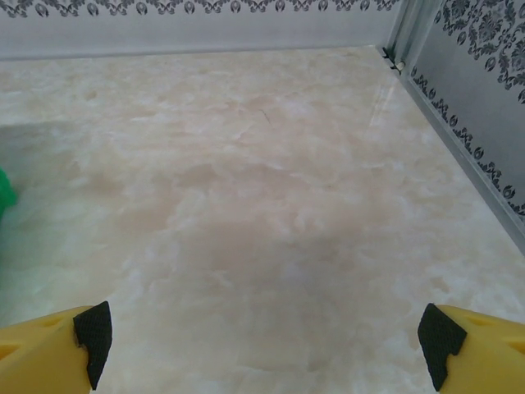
Question: Looking at the gripper, is the green bin near (5, 193) off to its left or its right?
(A) right (B) left
Answer: B

Question: What's the approach distance from the fingertips to the green bin near (5, 193)?
(A) 158 millimetres (B) 326 millimetres (C) 227 millimetres
Answer: A

